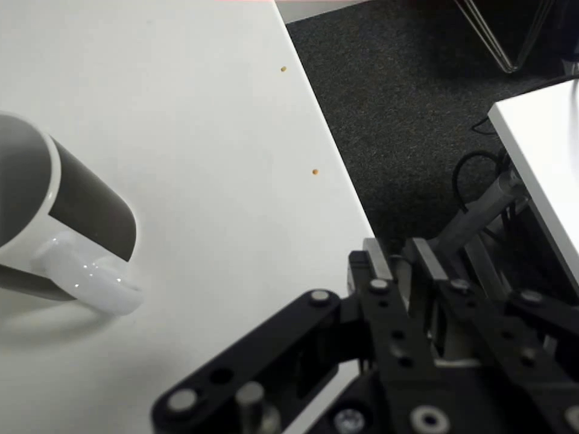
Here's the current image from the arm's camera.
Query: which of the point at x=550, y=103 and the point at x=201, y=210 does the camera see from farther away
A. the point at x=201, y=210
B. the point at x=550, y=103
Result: B.
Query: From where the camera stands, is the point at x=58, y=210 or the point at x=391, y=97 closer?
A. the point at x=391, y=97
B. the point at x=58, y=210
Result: B.
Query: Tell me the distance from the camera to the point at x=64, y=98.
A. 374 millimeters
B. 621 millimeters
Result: A.
